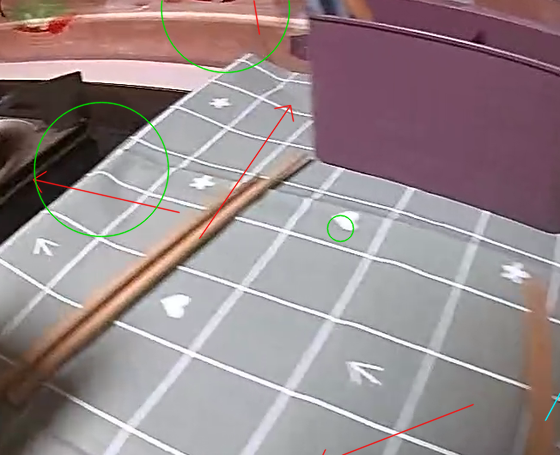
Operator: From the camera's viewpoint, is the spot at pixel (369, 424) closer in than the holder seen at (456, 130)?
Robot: Yes.
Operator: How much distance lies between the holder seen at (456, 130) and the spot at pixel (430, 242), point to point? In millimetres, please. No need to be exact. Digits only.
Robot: 69
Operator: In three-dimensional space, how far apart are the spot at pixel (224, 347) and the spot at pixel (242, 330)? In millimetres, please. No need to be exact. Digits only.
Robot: 13
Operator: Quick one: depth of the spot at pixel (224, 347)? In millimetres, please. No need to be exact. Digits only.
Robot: 233
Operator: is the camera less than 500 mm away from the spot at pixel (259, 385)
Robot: Yes.
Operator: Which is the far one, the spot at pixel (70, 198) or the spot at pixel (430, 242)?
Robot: spot at pixel (70, 198)
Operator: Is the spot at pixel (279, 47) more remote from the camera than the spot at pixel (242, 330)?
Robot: Yes.
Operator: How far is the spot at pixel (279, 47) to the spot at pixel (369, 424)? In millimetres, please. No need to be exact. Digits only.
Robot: 372
